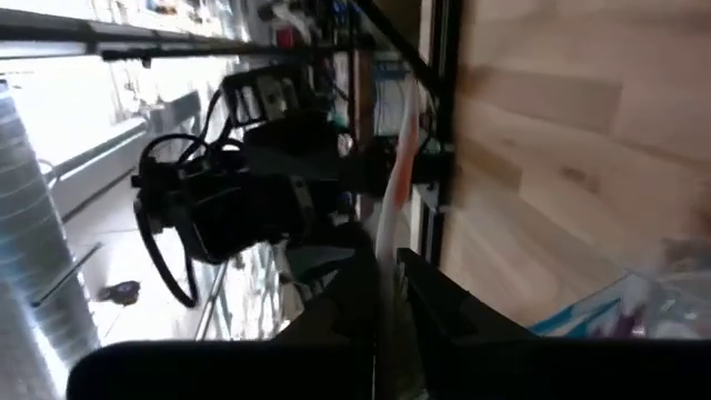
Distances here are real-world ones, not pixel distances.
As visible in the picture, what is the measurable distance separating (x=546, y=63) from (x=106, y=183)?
3.578 metres

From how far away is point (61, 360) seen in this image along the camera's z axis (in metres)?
2.169

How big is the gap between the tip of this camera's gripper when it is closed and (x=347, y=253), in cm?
11.2

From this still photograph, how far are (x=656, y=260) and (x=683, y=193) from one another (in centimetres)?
5.1

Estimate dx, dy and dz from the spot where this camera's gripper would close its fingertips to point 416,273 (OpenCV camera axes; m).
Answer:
(0.005, -0.001, -0.019)

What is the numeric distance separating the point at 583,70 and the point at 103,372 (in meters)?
0.360

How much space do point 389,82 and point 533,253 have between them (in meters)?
1.148

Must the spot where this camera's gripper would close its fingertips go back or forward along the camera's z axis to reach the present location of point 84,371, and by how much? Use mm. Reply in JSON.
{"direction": "back", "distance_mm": 75}

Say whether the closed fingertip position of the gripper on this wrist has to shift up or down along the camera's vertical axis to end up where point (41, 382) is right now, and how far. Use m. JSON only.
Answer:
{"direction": "down", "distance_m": 1.037}

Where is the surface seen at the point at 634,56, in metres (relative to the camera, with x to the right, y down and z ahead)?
(0.196, -0.104, 0.251)

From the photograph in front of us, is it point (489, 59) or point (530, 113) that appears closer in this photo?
point (530, 113)

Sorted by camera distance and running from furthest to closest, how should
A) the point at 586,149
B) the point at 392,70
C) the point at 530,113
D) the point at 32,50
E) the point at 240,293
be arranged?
1. the point at 240,293
2. the point at 32,50
3. the point at 392,70
4. the point at 530,113
5. the point at 586,149

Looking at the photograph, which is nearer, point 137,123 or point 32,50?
point 32,50

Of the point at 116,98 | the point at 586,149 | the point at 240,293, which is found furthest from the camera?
the point at 240,293

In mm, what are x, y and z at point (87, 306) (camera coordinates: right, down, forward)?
(-1770, 676, 2325)

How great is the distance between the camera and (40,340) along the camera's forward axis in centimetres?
203.9

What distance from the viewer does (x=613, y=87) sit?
0.269 m

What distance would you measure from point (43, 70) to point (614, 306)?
12.138 feet

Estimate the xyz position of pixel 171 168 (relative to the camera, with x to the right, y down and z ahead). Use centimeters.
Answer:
(-15.0, -2.8, 28.8)

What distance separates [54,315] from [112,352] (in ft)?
9.191

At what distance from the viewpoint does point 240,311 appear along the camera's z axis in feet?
15.244

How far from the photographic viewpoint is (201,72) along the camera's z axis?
15.284ft

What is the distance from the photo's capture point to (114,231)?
3.088m

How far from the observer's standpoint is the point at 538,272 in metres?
0.383

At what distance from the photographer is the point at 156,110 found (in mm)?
3832

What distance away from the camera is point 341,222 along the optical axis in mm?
269

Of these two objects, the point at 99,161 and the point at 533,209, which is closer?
the point at 533,209
